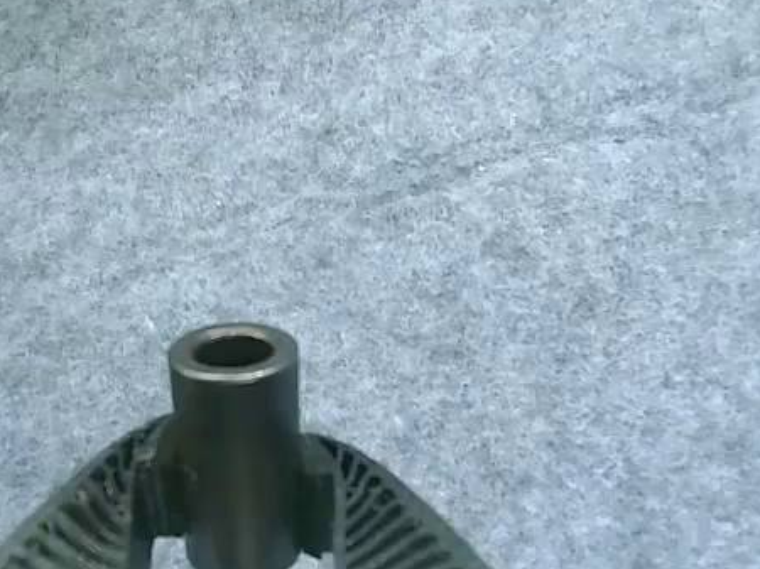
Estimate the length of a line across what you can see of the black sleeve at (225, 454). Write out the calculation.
Real size ≈ 2.0 cm
Edge pixels: (157, 454), (301, 454)
Size in the image = 301 - 157 = 144 px
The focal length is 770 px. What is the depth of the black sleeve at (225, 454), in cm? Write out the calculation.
Distance from the camera = focal length * real size / size in the image = 770 * 2.0 / 144 = 10.7 cm
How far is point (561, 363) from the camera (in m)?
0.169
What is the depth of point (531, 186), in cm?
18.3
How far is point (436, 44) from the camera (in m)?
0.199
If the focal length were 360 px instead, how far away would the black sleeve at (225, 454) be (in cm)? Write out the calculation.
Distance from the camera = focal length * real size / size in the image = 360 * 2.0 / 144 = 5.0 cm
